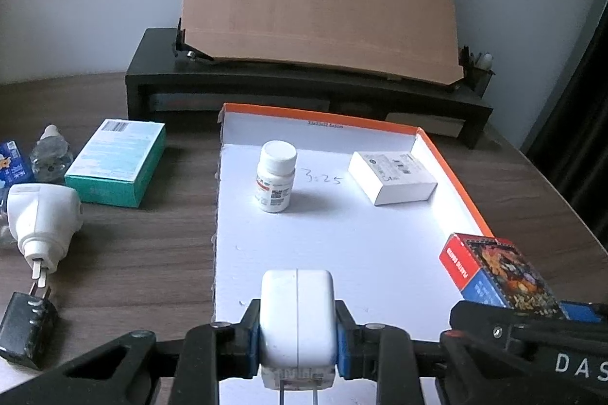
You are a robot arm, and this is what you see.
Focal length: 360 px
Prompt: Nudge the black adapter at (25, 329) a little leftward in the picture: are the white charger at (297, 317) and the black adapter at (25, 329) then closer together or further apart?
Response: further apart

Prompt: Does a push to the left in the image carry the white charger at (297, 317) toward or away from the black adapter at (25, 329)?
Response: toward

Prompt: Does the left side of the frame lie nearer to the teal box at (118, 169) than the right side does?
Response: yes

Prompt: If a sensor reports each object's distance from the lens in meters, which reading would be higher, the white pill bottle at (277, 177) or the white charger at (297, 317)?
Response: the white pill bottle

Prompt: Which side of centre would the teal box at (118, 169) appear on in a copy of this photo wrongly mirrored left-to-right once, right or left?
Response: right

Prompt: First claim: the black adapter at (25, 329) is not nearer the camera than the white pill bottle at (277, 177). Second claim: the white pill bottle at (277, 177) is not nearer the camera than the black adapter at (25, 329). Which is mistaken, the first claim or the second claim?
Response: the first claim

